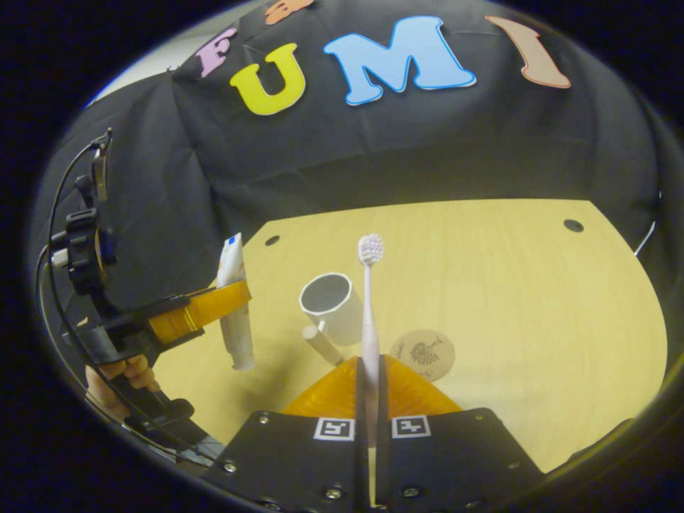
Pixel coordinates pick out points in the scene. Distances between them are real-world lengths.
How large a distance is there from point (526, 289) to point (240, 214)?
3.751ft

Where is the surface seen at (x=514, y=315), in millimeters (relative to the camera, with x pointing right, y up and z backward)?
(276, -108, -282)

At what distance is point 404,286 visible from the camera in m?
0.423

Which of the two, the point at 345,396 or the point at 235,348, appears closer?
the point at 345,396

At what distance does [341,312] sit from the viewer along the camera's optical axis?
1.014ft

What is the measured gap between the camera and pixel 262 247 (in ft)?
2.572

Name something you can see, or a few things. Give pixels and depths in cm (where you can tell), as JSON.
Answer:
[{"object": "cup", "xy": [333, 306]}, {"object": "paste", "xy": [238, 336], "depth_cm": 24.9}, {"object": "coaster", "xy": [423, 354], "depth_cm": 29.7}, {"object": "brush", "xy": [368, 299]}]

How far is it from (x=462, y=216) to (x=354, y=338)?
0.438 metres

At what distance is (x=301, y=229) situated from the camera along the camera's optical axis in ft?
2.587

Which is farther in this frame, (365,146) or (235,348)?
(365,146)

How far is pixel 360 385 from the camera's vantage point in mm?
101

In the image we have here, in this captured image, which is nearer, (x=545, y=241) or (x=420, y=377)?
(x=420, y=377)

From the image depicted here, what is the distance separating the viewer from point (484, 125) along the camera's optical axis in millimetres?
374

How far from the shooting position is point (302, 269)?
1.900 ft

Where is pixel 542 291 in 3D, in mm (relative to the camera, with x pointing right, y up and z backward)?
(352, -69, -284)

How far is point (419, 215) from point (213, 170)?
968 mm

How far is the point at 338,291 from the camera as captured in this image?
372 millimetres

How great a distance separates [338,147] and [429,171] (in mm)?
284
